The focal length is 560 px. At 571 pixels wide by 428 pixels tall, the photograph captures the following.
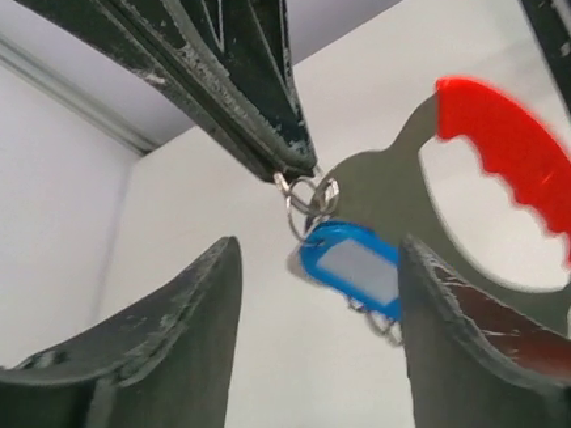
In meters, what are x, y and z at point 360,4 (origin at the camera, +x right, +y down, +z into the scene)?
(0.115, -0.320, 0.836)

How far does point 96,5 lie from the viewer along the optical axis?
137mm

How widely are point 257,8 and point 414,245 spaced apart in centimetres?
8.7

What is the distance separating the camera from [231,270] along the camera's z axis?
132mm

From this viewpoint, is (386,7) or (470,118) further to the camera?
(386,7)

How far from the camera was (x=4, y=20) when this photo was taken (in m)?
0.871

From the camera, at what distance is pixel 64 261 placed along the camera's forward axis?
0.875 meters

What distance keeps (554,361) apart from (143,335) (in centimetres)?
5.8

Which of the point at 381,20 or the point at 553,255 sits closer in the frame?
the point at 553,255

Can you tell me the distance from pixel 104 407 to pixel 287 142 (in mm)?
95

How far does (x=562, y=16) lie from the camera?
1.846ft

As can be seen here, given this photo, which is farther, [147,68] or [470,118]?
[470,118]

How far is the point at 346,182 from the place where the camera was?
15.6 cm

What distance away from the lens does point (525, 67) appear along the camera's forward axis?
0.564 m

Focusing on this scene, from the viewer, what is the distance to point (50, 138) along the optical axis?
932 mm

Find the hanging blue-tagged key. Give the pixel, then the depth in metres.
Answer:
(350, 268), 0.156 metres

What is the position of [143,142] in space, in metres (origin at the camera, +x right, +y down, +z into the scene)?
(-0.264, -0.136, 1.067)

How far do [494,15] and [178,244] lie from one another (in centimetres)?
52.1
